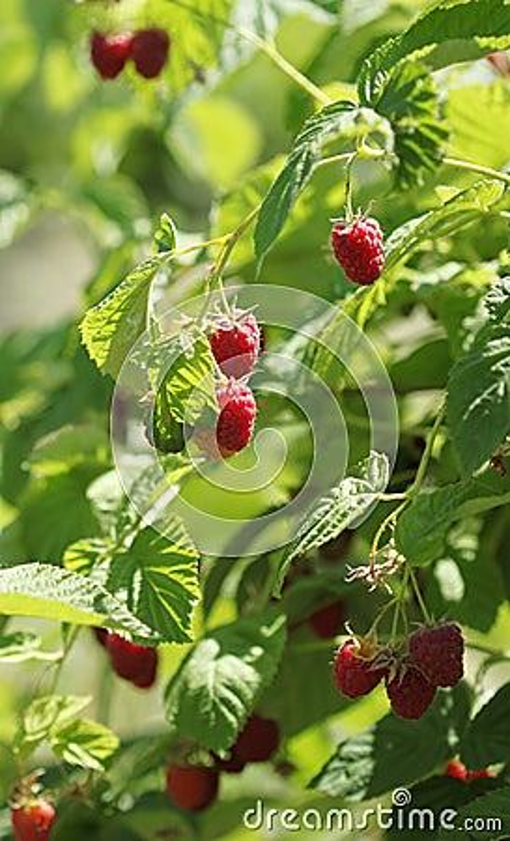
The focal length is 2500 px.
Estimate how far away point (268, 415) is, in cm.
91.5
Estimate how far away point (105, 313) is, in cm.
72.5
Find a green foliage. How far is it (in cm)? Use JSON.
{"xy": [225, 679], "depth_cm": 84.4}
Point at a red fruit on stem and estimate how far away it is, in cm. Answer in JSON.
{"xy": [228, 423], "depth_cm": 71.2}
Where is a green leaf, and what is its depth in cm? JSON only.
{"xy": [297, 172], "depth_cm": 67.7}
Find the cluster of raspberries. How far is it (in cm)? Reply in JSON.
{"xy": [234, 391], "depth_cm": 71.4}
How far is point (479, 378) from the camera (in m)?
0.69
